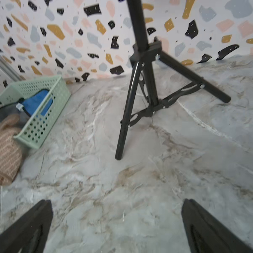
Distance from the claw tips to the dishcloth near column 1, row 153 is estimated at 442 millimetres.
